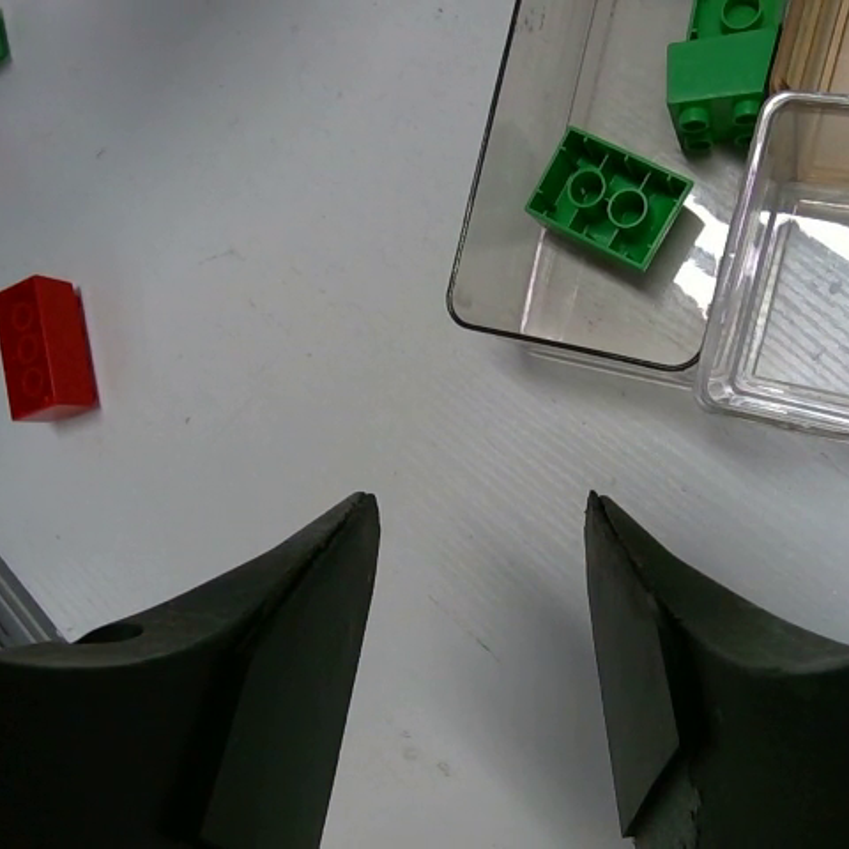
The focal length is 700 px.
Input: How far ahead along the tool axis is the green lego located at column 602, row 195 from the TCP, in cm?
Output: About 12.3 cm.
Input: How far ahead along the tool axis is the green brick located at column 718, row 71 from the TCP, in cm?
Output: About 13.4 cm.
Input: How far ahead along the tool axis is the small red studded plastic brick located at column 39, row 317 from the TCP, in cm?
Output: About 16.2 cm.
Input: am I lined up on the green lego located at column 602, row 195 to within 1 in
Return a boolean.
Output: False
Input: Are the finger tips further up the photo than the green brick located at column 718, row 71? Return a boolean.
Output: False.
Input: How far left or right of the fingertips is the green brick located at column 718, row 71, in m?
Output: 0.068 m right.
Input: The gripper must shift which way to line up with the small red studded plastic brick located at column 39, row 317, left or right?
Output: Left.
